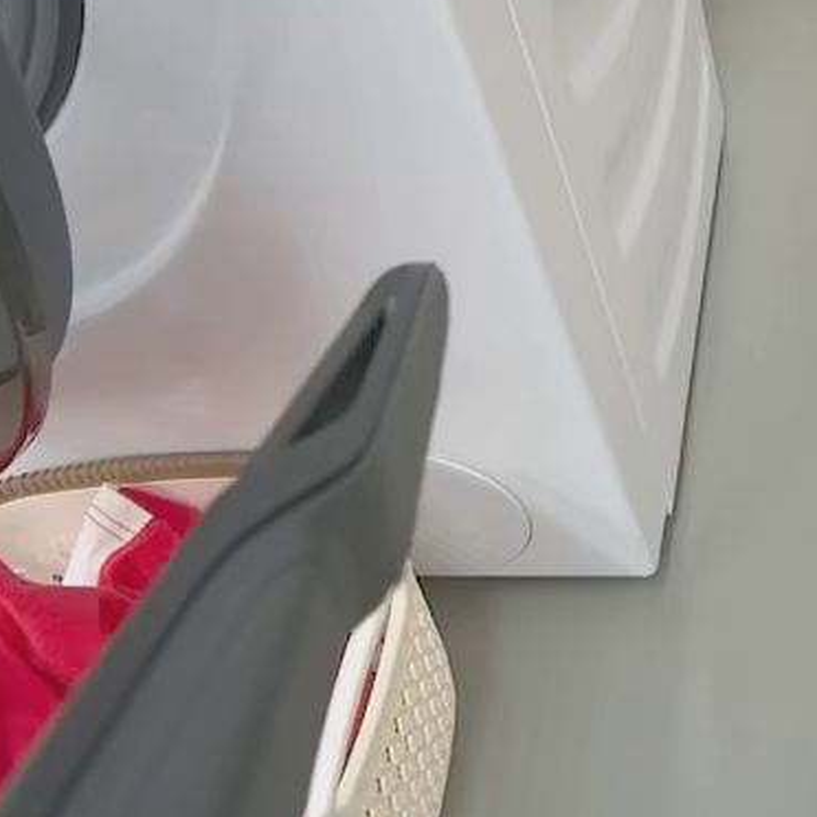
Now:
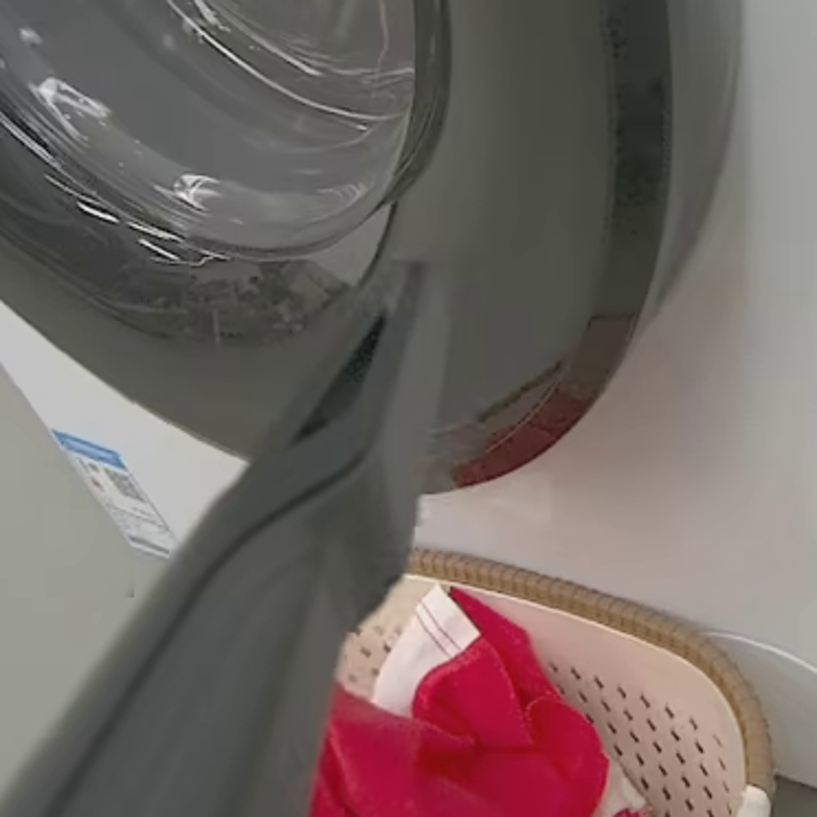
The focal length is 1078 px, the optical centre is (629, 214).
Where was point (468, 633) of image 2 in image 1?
[141, 518]
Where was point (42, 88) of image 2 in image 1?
out of view
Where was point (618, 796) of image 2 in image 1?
hidden
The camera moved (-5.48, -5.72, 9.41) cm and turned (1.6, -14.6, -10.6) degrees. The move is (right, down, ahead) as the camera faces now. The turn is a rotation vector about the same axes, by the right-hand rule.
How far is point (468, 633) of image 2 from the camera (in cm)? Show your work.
In image 1: (141, 518)
Lens distortion: small
With the camera's turn undone = (141, 518) rotated by (-1.6, 14.6, 10.6) degrees = (395, 461)
Shift in y = 461 - 633 = -172 px
Pixels from centre = 461 - 214 = 247 px
Depth = (focal length * move down - pixels from centre * move ahead) / shift = (1078 * (-5.72) - 247 * 9.41) / (-172) = (-6166.16 - 2324.27) / (-172) = -8490.43 / (-172) = 49.4 cm
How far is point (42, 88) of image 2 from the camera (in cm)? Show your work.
In image 1: out of view, so can't triangulate
Depth: about 49.8 cm
